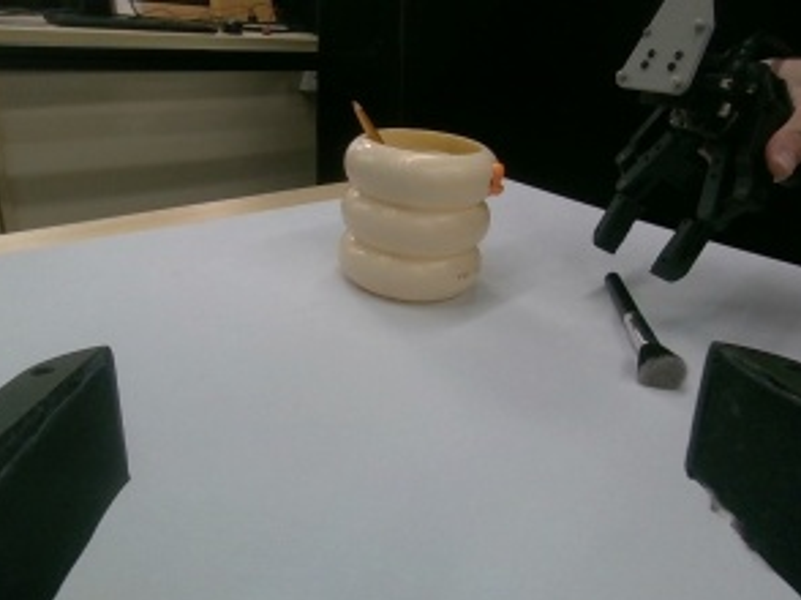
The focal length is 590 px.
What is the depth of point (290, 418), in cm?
28.2
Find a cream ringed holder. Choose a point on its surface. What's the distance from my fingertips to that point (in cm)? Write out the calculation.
Where the fingertips would meet: pixel (396, 367), depth: about 11.4 cm
Cream ringed holder: pixel (412, 216), depth: about 37.0 cm
Ahead = object depth - fingertip depth = 37.0 - 11.4 = 25.6 cm
Right of the fingertips: about 3.2 cm
Down from the fingertips: about -7.7 cm
Straight-line distance = sqrt(ahead^2 + right^2 + down^2) = sqrt(25.6^2 + 3.2^2 + (-7.7)^2) = 26.9 cm
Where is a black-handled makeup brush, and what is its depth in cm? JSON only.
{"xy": [627, 317], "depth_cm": 39.0}
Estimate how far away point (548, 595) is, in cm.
20.6
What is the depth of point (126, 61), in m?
1.108
